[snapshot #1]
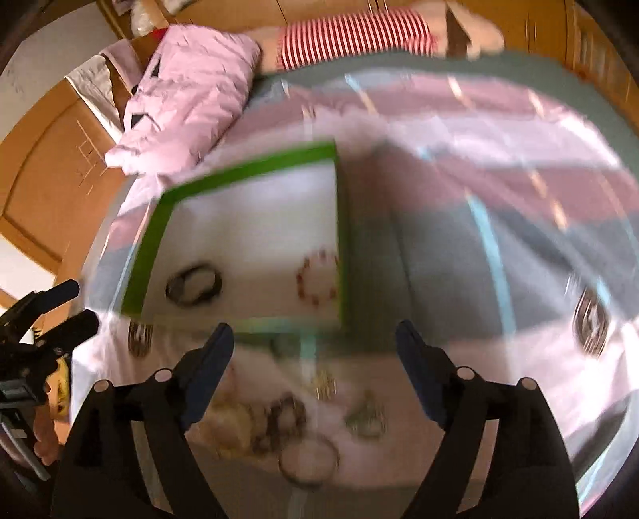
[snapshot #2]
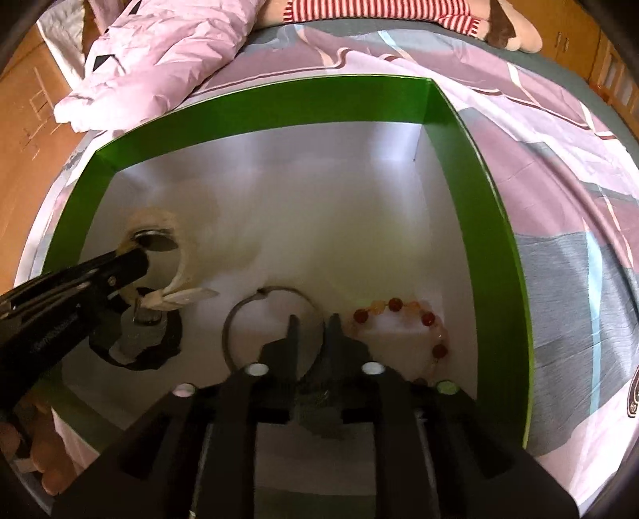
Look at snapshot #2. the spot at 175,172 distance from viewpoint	18 cm
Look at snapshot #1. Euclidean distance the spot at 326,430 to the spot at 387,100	54 cm
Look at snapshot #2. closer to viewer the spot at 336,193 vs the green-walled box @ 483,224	the green-walled box @ 483,224
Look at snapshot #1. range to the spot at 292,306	25 cm
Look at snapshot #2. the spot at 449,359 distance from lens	11 cm
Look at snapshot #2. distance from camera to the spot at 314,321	13 cm
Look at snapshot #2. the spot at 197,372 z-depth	13 cm
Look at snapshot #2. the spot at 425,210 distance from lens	15 cm
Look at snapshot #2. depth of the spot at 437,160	12 cm
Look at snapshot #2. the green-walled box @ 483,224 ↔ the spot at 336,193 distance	10 cm
